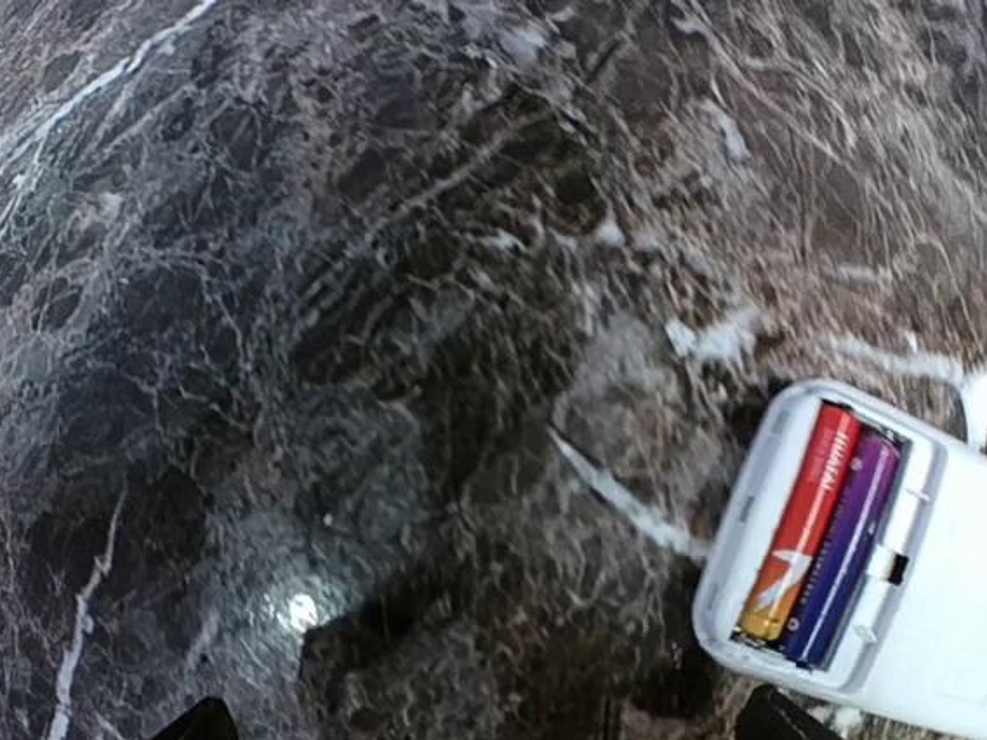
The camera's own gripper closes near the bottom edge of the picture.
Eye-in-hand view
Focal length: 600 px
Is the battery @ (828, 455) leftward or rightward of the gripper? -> right
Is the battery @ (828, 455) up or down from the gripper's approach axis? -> up
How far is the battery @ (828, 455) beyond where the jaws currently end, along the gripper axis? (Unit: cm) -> 1.9
